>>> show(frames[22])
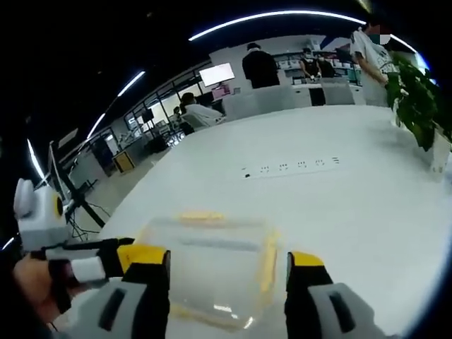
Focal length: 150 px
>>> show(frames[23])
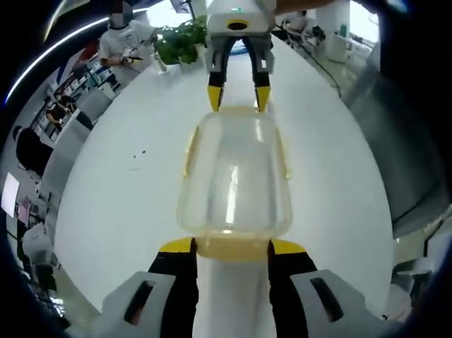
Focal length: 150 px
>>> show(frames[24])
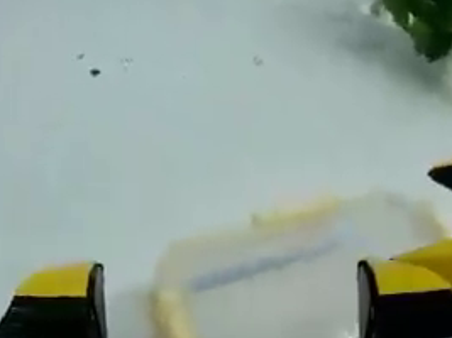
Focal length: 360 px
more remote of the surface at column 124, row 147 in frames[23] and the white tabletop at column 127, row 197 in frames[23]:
The surface at column 124, row 147 in frames[23].
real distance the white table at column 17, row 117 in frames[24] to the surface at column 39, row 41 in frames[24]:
13 centimeters.
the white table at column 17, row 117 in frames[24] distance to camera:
27 centimeters.
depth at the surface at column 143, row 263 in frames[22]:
8 centimeters.
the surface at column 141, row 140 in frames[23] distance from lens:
38 centimeters.
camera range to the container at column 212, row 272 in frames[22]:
18 centimeters.
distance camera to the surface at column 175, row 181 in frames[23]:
29 centimeters.
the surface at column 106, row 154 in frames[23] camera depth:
40 centimeters.
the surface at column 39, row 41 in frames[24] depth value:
35 centimeters.
